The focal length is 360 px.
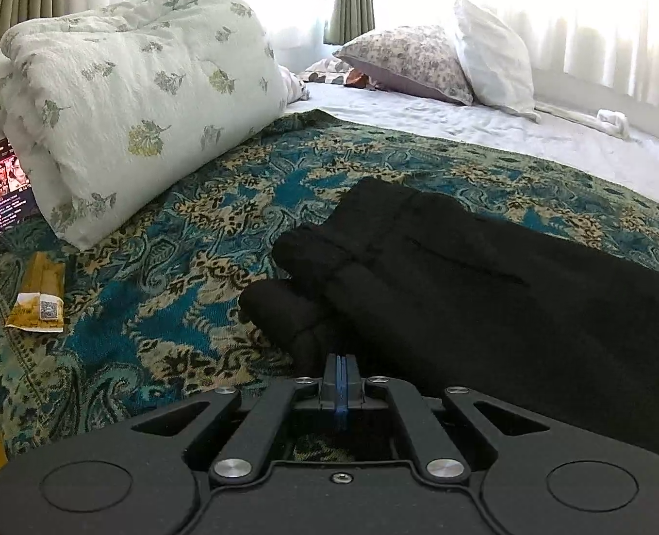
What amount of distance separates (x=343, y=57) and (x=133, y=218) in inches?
34.96

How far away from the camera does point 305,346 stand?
162 mm

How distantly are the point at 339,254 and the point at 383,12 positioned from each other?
1.728 meters

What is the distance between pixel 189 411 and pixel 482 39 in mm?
1047

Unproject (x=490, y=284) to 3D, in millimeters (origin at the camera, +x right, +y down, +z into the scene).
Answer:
(99, 10, 206)

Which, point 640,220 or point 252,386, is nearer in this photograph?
point 252,386

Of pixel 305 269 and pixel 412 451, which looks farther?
pixel 305 269

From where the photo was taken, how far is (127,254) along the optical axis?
11.26 inches

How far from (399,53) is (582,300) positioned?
96.5 cm

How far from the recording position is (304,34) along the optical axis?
1394mm

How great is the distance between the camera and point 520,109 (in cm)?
81.7

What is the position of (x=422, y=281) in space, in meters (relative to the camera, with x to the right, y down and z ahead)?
(0.054, 0.008, 0.207)

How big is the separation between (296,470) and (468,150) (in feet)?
1.780

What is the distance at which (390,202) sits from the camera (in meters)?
0.258

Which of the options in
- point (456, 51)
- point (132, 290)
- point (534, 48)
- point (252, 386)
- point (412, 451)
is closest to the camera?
point (412, 451)

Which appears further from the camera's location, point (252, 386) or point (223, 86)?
point (223, 86)

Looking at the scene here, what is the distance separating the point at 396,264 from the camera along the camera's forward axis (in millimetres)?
215

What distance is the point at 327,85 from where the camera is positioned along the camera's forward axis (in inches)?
45.56

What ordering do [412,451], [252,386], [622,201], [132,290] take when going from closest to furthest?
[412,451] < [252,386] < [132,290] < [622,201]

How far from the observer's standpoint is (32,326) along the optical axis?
0.640 ft

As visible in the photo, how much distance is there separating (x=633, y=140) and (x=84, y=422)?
1426 millimetres

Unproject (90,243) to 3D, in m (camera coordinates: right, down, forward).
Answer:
(-0.229, -0.024, 0.291)

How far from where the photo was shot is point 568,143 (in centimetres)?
62.3
